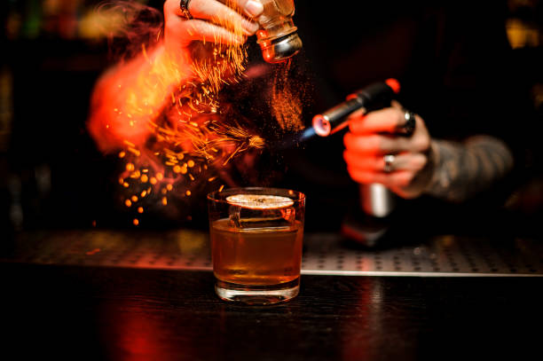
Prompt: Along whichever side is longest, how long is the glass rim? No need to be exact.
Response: 3 inches

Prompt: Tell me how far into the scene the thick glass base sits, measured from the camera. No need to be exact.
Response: 25 inches

